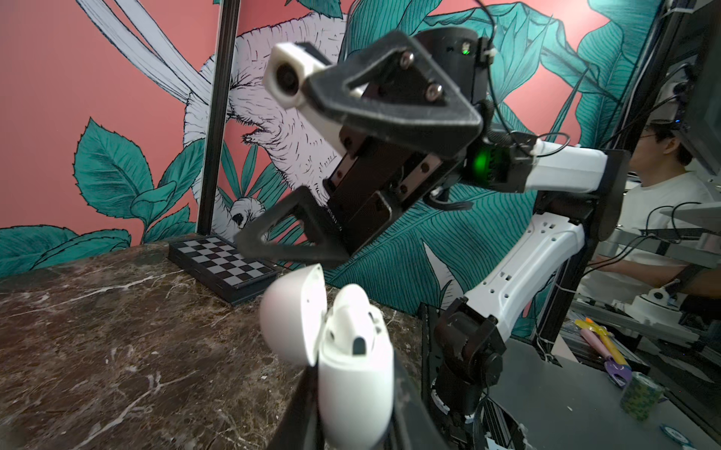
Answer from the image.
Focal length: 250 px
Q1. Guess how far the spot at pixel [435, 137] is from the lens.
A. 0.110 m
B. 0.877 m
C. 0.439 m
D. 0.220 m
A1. A.

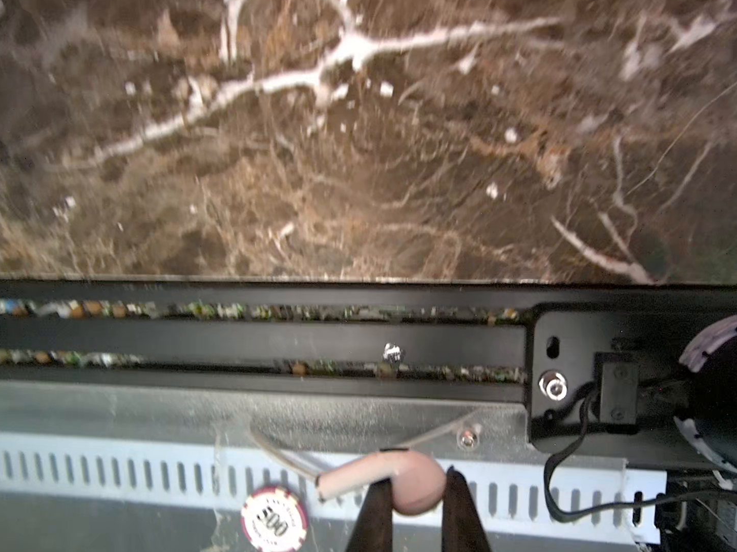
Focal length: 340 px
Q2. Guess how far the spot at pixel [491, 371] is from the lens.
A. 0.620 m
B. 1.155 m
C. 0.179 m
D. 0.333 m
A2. C.

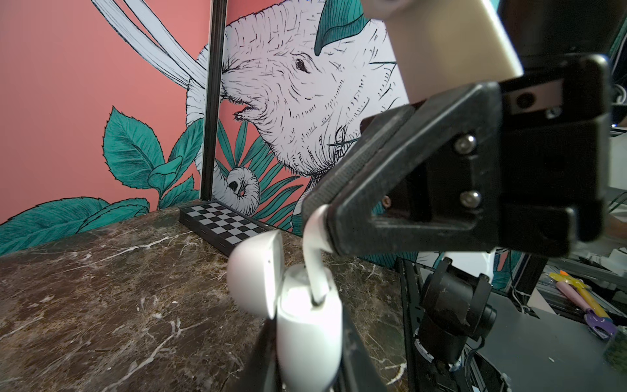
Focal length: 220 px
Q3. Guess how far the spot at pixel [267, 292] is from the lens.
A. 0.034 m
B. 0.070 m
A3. B.

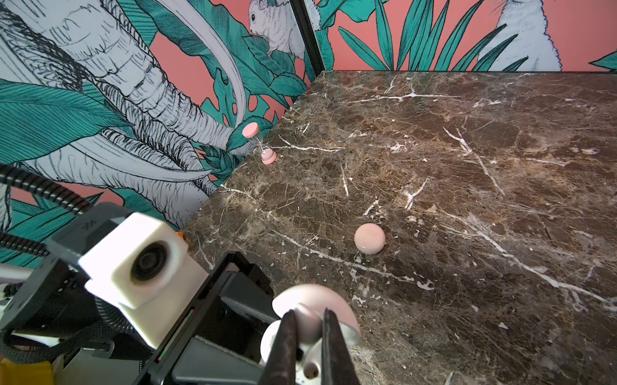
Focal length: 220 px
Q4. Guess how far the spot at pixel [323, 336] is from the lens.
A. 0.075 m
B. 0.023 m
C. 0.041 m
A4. A.

